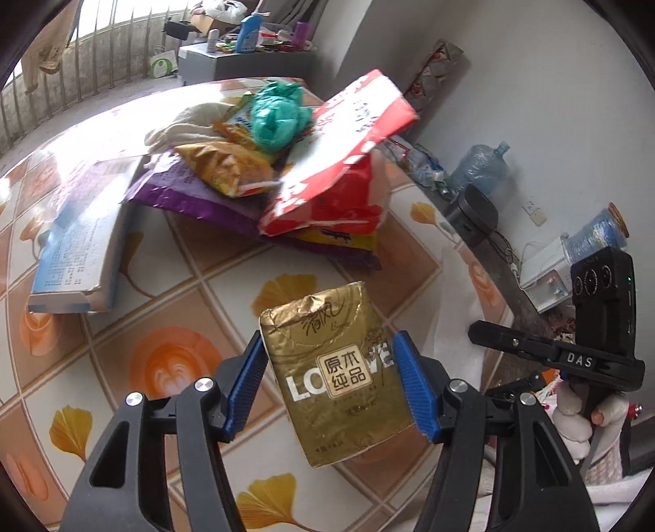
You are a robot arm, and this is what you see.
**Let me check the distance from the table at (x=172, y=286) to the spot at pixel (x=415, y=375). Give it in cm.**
15.9cm

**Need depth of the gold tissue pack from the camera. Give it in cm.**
9.9cm

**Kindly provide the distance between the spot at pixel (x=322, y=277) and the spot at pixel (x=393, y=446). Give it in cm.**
13.8cm

